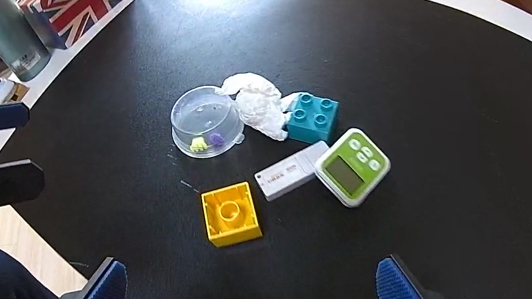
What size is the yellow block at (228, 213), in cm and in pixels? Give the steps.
True size: about 3.6 cm
Endpoints: (222, 188), (236, 242)
Apparent size = sqrt((236 - 222)^2 + (242 - 188)^2) = 56 px
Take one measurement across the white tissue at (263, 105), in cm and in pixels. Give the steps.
True size: about 5.5 cm
Endpoints: (221, 86), (289, 117)
Apparent size = sqrt((289 - 221)^2 + (117 - 86)^2) = 75 px
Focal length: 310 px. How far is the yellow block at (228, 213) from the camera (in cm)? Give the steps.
Depth = focal length * true size / apparent size = 310 * 3.6 / 56 = 19.9 cm
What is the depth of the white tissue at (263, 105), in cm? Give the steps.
Depth = focal length * true size / apparent size = 310 * 5.5 / 75 = 22.7 cm
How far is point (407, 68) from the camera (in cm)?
25.5
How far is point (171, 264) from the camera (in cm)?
20.5
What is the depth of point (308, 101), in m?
0.22
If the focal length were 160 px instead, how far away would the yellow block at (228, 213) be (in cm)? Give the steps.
Depth = focal length * true size / apparent size = 160 * 3.6 / 56 = 10.3 cm
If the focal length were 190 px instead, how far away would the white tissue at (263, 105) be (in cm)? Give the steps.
Depth = focal length * true size / apparent size = 190 * 5.5 / 75 = 13.9 cm
